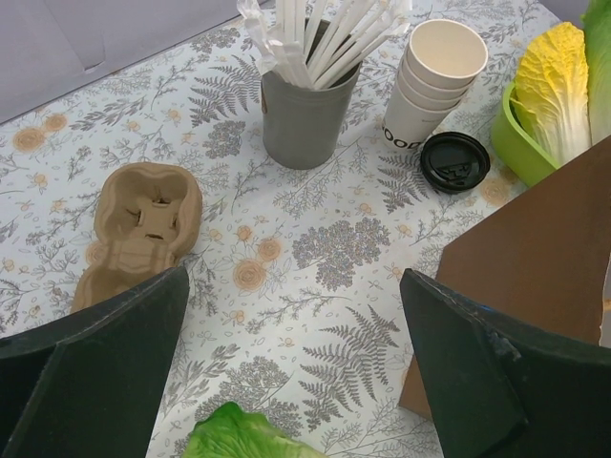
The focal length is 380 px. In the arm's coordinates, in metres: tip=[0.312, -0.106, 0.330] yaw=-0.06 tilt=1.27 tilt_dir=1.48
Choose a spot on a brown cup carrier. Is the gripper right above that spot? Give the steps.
Brown cup carrier: at (149, 207)
Spot straight below the gripper: (272, 350)
Error right in the image ≈ -0.153 m
Error up in the image ≈ 0.158 m
Image right, in the arm's axes = (cos(yaw), sin(yaw)) = (cos(-0.06), sin(-0.06)) = (0.998, -0.060)
Image up, in the arm's axes = (-sin(yaw), cos(yaw)) = (0.060, 0.998)
Move = error right * image right + error up * image up = -0.153 * (0.998, -0.060) + 0.158 * (0.060, 0.998) = (-0.143, 0.167) m
New position = tip + move = (0.312, -0.106) + (-0.143, 0.167) = (0.169, 0.061) m
Distance to move = sqrt((-0.143)^2 + 0.167^2) = 0.220 m
Lined up (within 0.02 m)? 0.220 >= 0.02, so no
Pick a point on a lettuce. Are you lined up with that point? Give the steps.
Lettuce: at (234, 433)
Spot straight below the gripper: (272, 350)
Error right in the image ≈ -0.034 m
Error up in the image ≈ -0.080 m
Image right, in the arm's axes = (cos(yaw), sin(yaw)) = (cos(-0.06), sin(-0.06)) = (0.998, -0.060)
Image up, in the arm's axes = (-sin(yaw), cos(yaw)) = (0.060, 0.998)
Move = error right * image right + error up * image up = -0.034 * (0.998, -0.060) + (-0.080) * (0.060, 0.998) = (-0.039, -0.078) m
New position = tip + move = (0.312, -0.106) + (-0.039, -0.078) = (0.273, -0.184) m
Distance to move = sqrt((-0.039)^2 + (-0.078)^2) = 0.087 m
Lined up (within 0.02 m)? 0.087 >= 0.02, so no
